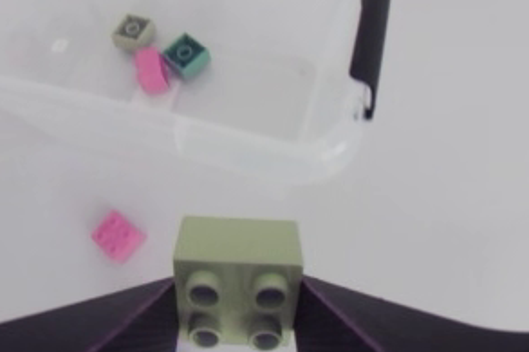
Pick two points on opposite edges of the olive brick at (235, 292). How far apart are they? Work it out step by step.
Real size ≈ 3.4 cm
Edge pixels: (233, 344), (240, 219)
Size in the image = √((240 - 233)² + (344 - 219)²) = 125 px
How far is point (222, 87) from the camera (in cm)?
36.6
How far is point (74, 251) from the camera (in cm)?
33.3
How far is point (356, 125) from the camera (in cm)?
16.9
